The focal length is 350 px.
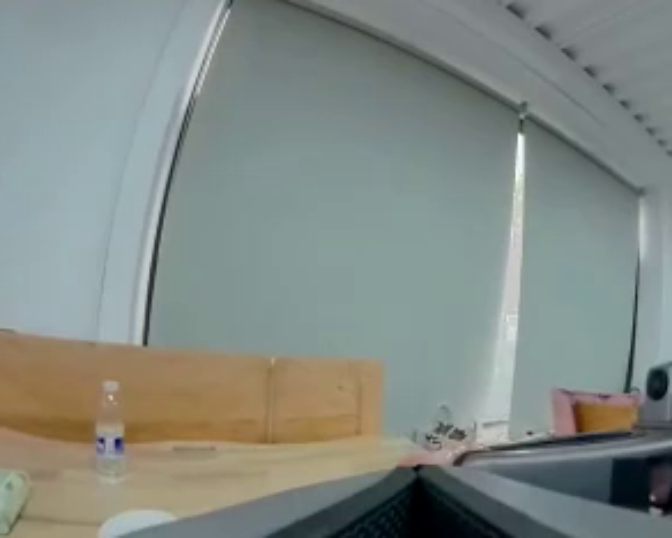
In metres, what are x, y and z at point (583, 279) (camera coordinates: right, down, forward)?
(1.773, 0.048, 2.094)

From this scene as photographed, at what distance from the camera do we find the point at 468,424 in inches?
64.93

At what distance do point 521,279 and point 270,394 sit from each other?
1556mm

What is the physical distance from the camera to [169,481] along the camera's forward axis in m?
0.73

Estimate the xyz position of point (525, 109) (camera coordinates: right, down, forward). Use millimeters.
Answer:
(1195, -1098, 1970)

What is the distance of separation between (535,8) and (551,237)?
1.46 m

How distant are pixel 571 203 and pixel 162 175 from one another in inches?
96.73

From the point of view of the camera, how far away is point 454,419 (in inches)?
64.07

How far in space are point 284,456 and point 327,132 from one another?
4.228 feet

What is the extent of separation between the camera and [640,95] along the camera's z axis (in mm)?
1865

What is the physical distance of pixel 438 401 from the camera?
1.60 meters

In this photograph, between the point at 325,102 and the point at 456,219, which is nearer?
the point at 325,102

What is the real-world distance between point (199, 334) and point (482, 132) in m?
1.79

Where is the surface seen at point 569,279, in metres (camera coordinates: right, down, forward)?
(1.591, 0.048, 2.029)

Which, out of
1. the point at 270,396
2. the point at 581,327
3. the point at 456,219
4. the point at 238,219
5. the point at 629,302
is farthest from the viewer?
the point at 629,302

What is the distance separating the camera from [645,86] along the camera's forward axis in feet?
5.79

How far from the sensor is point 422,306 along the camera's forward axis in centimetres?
161.4

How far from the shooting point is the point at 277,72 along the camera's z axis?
4.816ft

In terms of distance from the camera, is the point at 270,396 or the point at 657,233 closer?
the point at 270,396

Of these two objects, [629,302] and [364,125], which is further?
[629,302]

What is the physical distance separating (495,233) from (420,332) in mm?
751

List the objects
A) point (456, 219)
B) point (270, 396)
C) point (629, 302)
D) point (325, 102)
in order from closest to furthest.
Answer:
point (270, 396)
point (325, 102)
point (456, 219)
point (629, 302)

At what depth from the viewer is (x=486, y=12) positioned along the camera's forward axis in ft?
5.22
